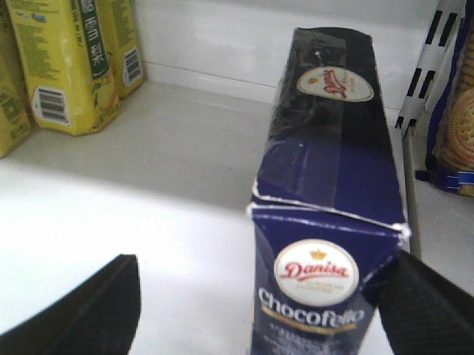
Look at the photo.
* **gripper advance needed to reach the yellow label at (69, 74):** 215 mm
* **pre-approach TCP alignment for the yellow label at (69, 74):** left: 143 mm / up: 35 mm
